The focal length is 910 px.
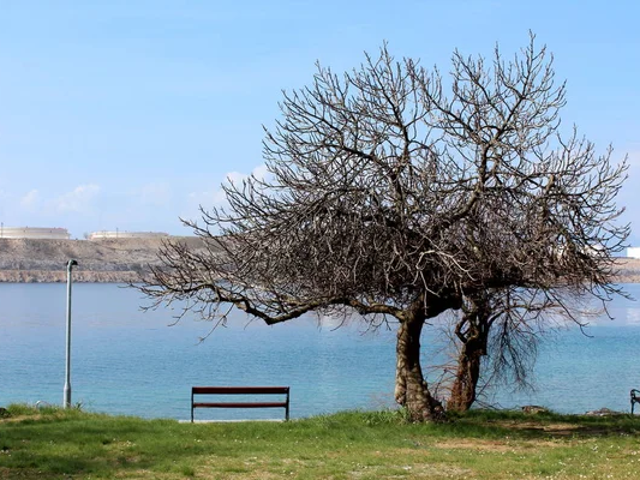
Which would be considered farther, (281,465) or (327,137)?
(327,137)

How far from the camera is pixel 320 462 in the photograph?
12470 mm

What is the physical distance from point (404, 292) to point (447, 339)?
7702mm

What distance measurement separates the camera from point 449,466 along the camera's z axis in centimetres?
1230

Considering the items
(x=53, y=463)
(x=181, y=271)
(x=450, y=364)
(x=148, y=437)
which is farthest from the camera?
(x=450, y=364)

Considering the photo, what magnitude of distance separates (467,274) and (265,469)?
4557mm

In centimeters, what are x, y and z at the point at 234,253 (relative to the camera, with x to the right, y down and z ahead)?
(-154, 25, 1655)

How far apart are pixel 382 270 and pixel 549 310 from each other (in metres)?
7.40

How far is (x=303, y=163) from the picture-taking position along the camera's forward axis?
15912 mm

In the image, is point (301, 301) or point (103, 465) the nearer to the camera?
point (103, 465)

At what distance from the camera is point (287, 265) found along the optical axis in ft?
52.0

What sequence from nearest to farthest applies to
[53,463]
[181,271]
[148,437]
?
[53,463], [148,437], [181,271]

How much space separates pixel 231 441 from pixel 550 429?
234 inches

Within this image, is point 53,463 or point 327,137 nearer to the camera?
point 53,463

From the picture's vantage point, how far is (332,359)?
4584cm

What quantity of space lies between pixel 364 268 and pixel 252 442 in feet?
11.4

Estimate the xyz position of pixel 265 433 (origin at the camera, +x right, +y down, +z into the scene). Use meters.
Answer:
(-0.90, 3.24, 15.24)

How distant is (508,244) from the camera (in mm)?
15387

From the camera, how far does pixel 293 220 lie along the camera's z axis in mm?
15258

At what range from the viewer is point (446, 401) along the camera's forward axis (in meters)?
21.0

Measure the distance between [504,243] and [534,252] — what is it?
640mm

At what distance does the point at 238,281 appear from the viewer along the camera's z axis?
16.4 meters

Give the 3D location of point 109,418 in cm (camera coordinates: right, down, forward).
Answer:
(-389, 330, 1696)
